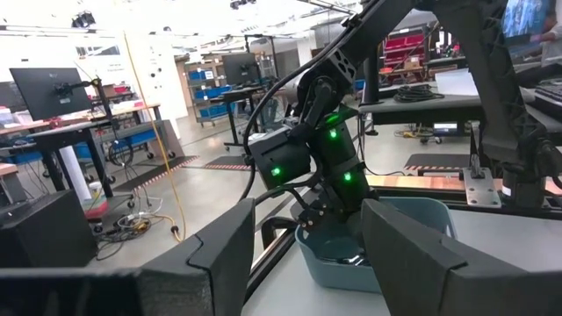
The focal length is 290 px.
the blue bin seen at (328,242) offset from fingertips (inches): 2.6 right, 9.6 down, 12.3 forward
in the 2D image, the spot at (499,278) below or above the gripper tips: below
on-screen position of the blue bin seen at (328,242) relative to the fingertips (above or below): below
